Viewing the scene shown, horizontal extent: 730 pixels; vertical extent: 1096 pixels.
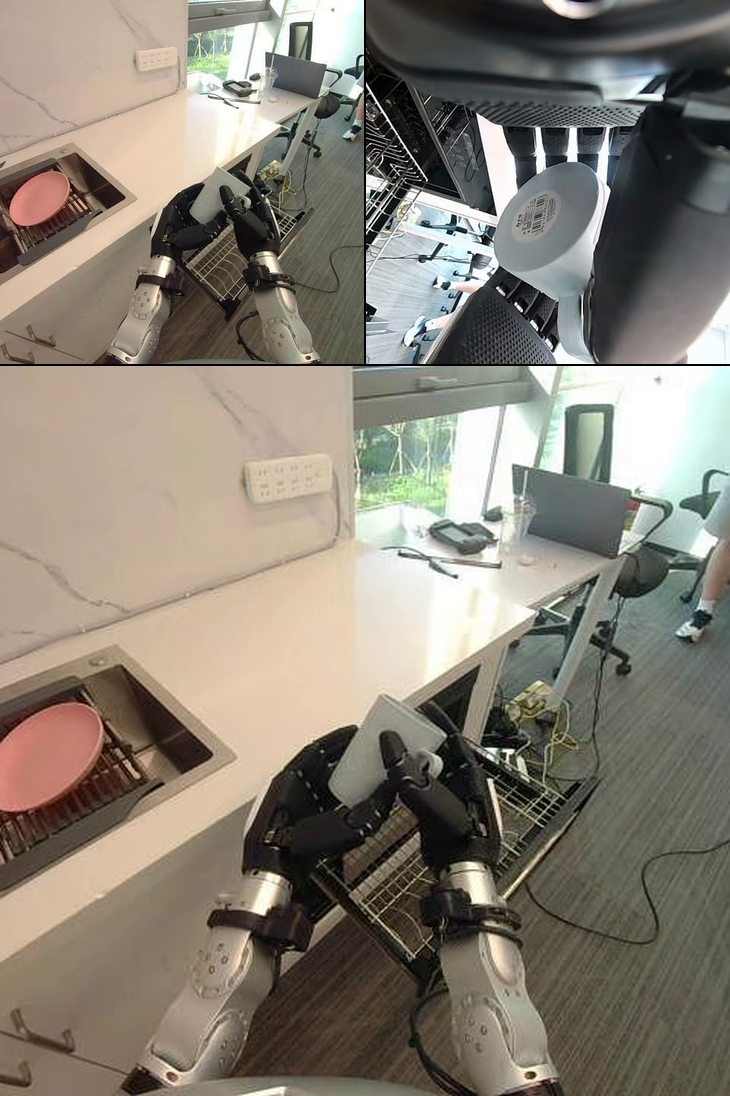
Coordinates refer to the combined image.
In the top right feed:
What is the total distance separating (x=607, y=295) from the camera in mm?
58

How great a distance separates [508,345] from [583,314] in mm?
54

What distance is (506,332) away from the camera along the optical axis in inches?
4.91

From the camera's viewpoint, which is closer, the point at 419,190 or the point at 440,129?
the point at 440,129

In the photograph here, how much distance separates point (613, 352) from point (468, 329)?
0.264ft

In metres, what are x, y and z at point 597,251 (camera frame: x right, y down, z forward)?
(0.015, 0.021, 0.065)

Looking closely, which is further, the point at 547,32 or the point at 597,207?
the point at 597,207

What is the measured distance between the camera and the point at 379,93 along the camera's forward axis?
43.0cm

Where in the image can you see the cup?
(549, 227)

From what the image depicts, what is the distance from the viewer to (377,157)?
1.866ft

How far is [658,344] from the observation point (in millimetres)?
56

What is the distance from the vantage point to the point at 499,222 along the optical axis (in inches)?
5.17

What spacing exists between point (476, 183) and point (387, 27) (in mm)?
576

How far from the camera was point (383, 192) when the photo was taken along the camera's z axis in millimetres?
644

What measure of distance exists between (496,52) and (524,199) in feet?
0.293

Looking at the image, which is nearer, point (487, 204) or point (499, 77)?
point (499, 77)

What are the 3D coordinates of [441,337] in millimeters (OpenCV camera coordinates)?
(-53, 78, 115)

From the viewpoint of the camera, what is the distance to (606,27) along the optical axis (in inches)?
1.45
